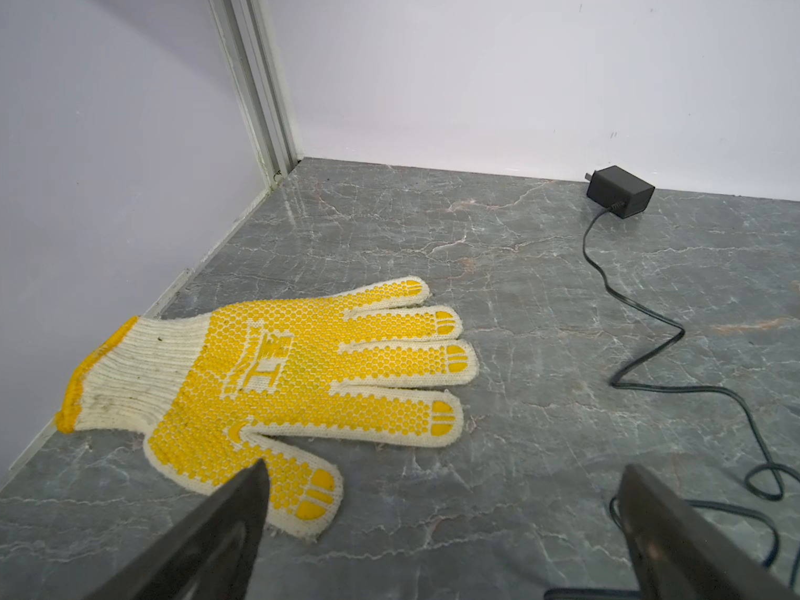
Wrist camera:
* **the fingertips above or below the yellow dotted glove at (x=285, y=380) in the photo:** below
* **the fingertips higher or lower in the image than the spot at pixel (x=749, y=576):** higher
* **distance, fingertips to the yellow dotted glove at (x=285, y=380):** 0.152 m
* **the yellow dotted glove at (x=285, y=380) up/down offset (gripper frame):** 0.057 m down
